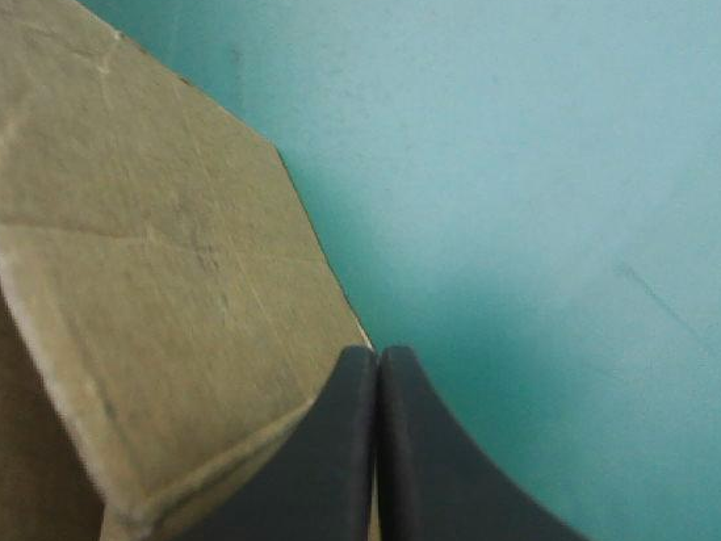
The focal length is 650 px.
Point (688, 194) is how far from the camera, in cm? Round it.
24

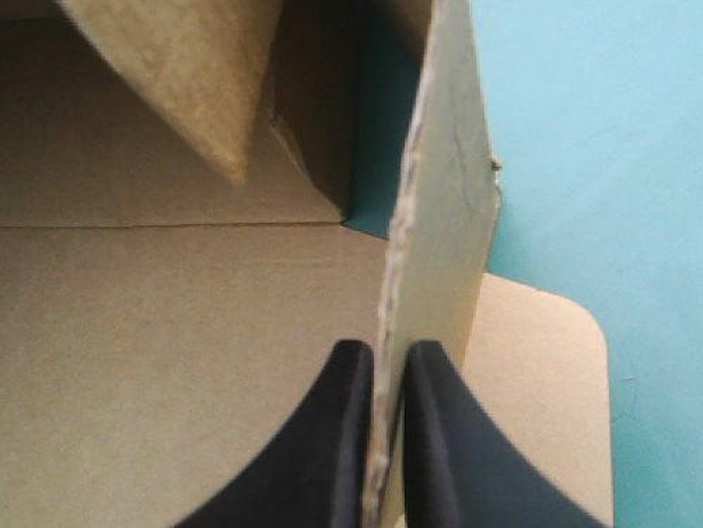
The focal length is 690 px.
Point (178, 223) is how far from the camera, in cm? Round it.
28

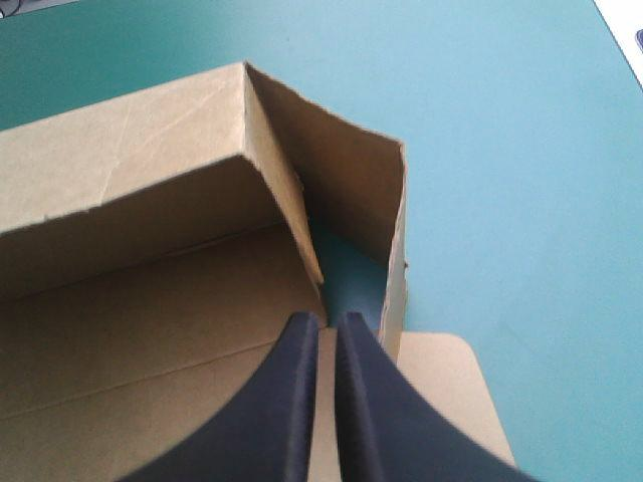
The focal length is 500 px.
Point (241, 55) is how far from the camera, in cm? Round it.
53

